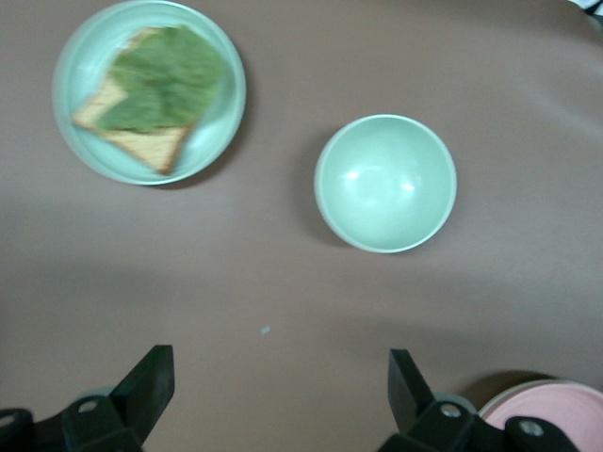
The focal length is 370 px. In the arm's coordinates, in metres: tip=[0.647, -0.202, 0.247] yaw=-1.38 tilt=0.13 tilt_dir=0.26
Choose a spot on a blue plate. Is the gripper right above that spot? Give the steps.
Blue plate: at (92, 47)
Spot straight below the gripper: (298, 294)
Offset right in the image ≈ -0.219 m
Offset up in the image ≈ 0.278 m
Image right, in the arm's axes = (cos(yaw), sin(yaw)) = (cos(-1.38), sin(-1.38)) = (0.190, -0.982)
Image up, in the arm's axes = (-sin(yaw), cos(yaw)) = (0.982, 0.190)
Move = offset right * image right + offset up * image up = -0.219 * (0.190, -0.982) + 0.278 * (0.982, 0.190) = (0.231, 0.268) m
Goal = tip + move = (0.647, -0.202) + (0.231, 0.268) = (0.878, 0.066) m
Length of the move = sqrt(0.231^2 + 0.268^2) = 0.354 m
Lined up (within 0.02 m)? 0.354 >= 0.02, so no
